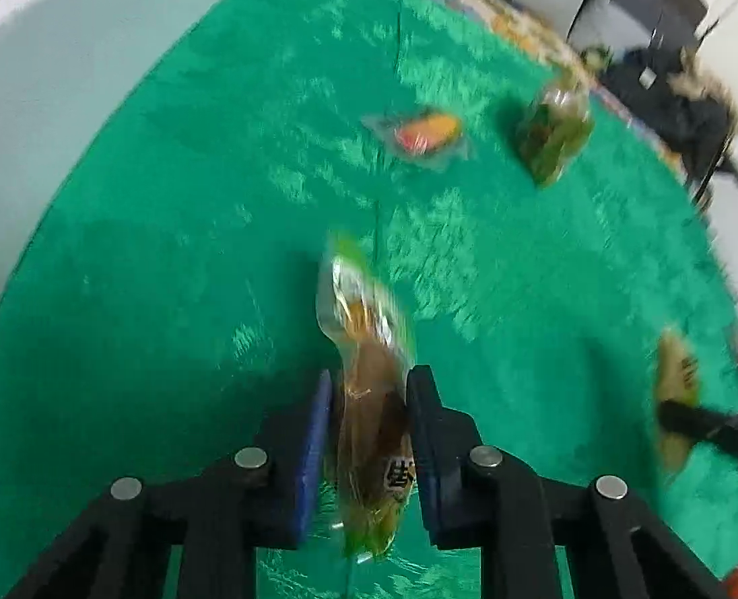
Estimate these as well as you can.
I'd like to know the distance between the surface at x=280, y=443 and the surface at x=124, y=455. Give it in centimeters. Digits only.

9.0

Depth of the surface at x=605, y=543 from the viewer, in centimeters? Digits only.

5.4

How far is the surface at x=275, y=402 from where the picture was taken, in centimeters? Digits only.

16.5

